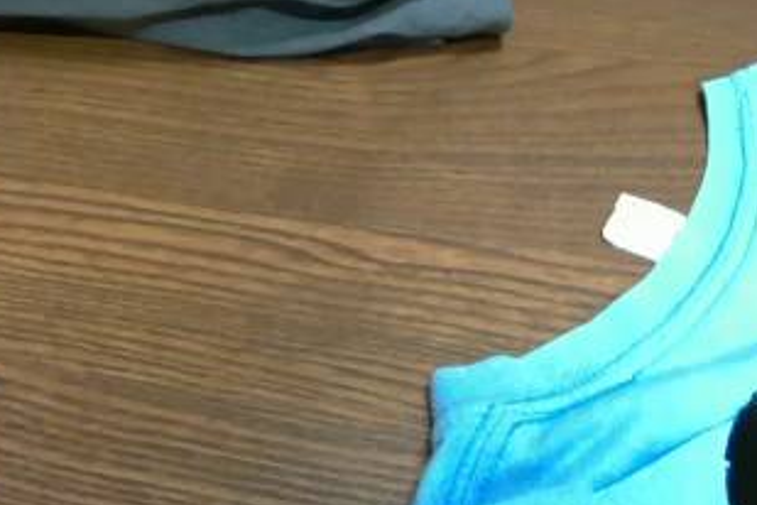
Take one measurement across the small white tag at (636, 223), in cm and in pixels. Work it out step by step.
Actual size ≈ 2.2 cm
Endpoints: (612, 212), (671, 241)
Size in the image = sqrt((671 - 612)^2 + (241 - 212)^2) = 66 px
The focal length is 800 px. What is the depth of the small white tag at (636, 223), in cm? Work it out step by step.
Distance = focal length * actual size / size in the image = 800 * 2.2 / 66 = 26.7 cm
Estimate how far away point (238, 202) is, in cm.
28.8
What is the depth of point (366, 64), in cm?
35.0
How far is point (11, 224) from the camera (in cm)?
27.8
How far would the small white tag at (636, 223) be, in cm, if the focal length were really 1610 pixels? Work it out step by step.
Distance = focal length * actual size / size in the image = 1610 * 2.2 / 66 = 53.7 cm
